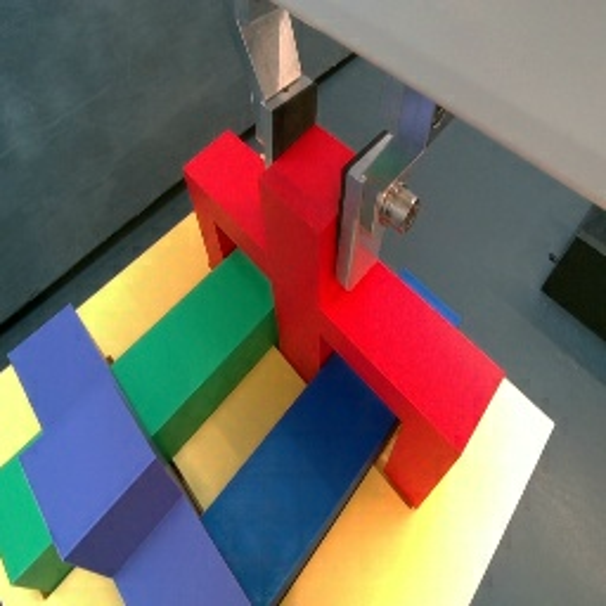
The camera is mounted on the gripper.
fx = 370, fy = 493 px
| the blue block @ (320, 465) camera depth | 15.8 cm. |
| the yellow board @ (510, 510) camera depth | 17.4 cm. |
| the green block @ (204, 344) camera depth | 18.3 cm. |
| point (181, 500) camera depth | 13.4 cm. |
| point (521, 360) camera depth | 26.8 cm. |
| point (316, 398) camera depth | 17.0 cm. |
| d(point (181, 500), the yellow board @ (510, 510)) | 15.0 cm. |
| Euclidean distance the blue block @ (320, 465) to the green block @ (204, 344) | 7.1 cm. |
